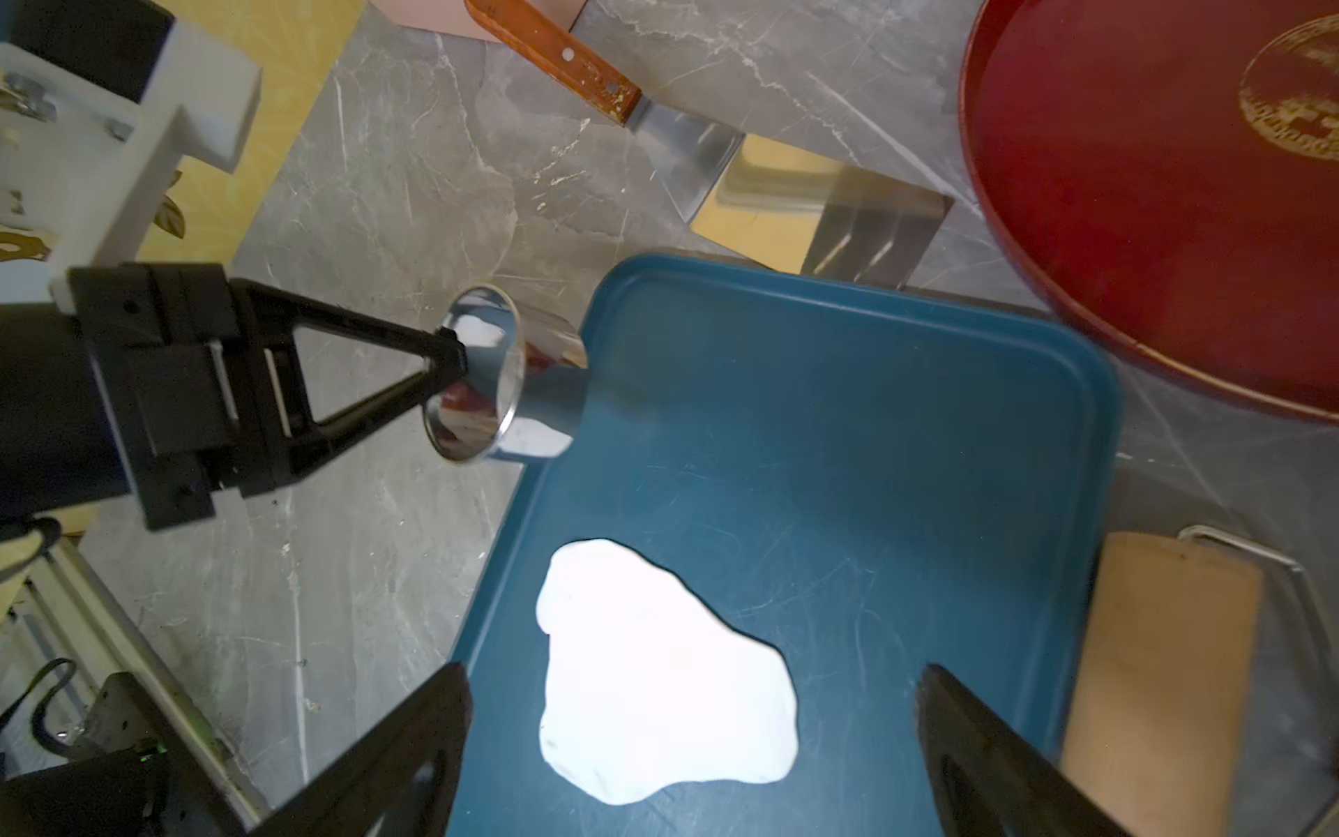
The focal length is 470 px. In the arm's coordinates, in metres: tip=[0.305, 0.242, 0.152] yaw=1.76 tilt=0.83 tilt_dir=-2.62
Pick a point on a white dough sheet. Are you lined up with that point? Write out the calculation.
White dough sheet: at (667, 692)
Going straight down, the gripper lands at: (785, 629)
Gap right in the image ≈ -0.059 m
Gap up in the image ≈ -0.028 m
Image right, in the arm's axes = (cos(yaw), sin(yaw)) = (cos(1.76), sin(1.76)) = (-0.188, 0.982)
Image up, in the arm's axes = (-sin(yaw), cos(yaw)) = (-0.982, -0.188)
Move = gap right × image right + gap up × image up = -0.059 × (-0.188, 0.982) + (-0.028) × (-0.982, -0.188) = (0.039, -0.053) m
New position = tip + move = (0.305, 0.242) + (0.039, -0.053) = (0.344, 0.189) m
Distance to move = √(0.039² + (-0.053)²) = 0.066 m
Lined up (within 0.02 m)? 0.066 ≥ 0.02, so no
